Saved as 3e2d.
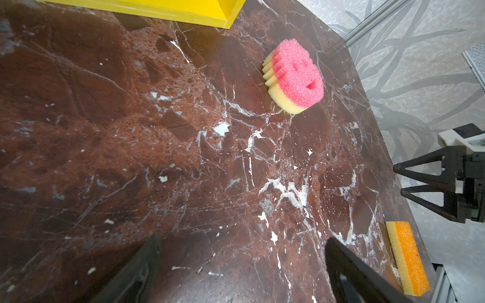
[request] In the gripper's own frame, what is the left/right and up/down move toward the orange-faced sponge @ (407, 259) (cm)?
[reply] 31.8cm to the right, 23.0cm down
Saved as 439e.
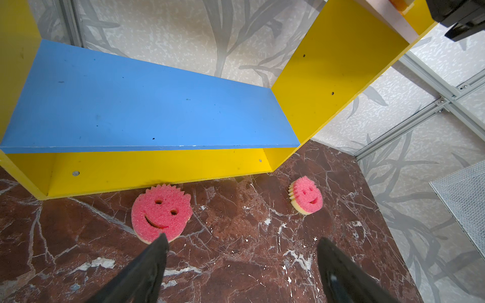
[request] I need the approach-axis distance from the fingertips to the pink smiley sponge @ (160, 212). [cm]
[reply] About 17.1cm
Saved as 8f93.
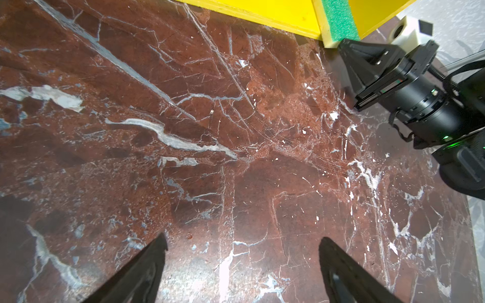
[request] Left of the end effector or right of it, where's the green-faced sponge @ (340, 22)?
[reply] Right
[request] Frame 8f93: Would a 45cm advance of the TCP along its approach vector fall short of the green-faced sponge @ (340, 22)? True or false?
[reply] False
